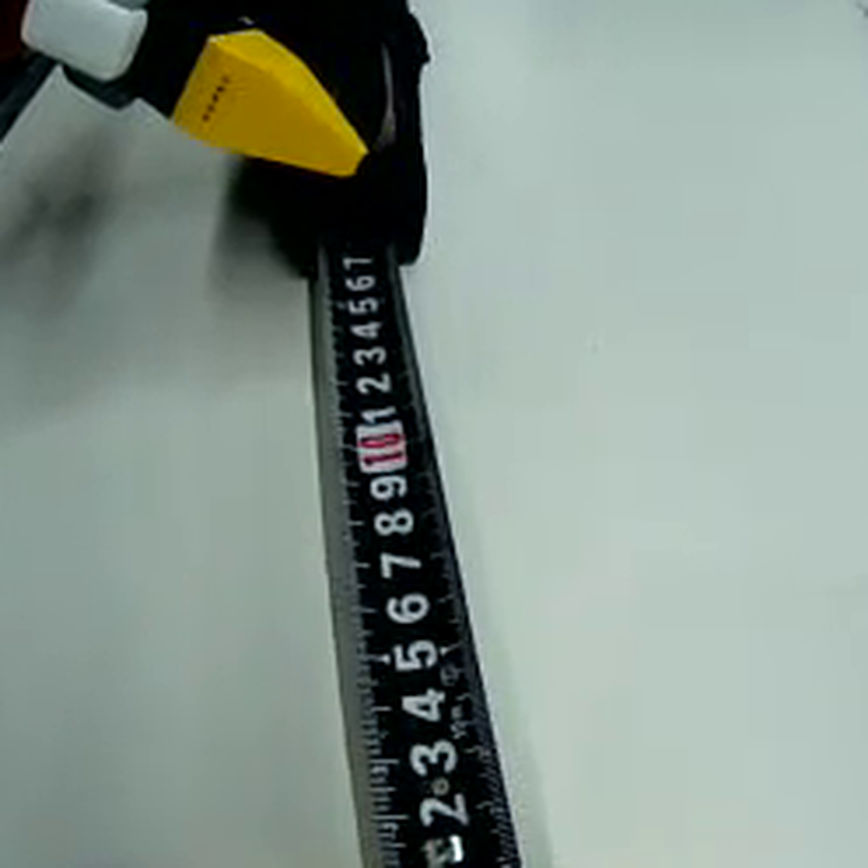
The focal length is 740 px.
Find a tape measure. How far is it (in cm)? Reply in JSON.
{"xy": [425, 747], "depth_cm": 12.8}
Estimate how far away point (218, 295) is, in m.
0.210
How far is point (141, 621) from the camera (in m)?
0.155
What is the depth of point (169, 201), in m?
0.241
